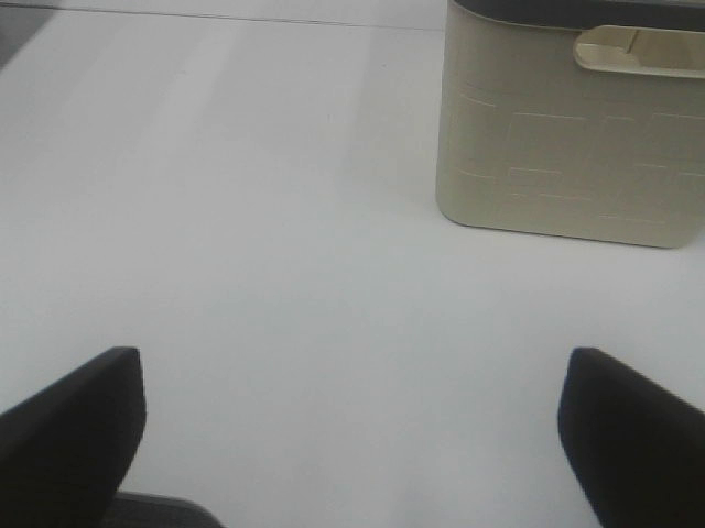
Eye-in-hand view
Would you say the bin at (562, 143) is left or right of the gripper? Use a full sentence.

Aligning the TCP with the bin at (562, 143) requires a shift to the right.

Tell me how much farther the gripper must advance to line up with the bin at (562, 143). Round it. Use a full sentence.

Along the gripper's pointing direction, the bin at (562, 143) lies ahead of the fingertips by 27 centimetres.

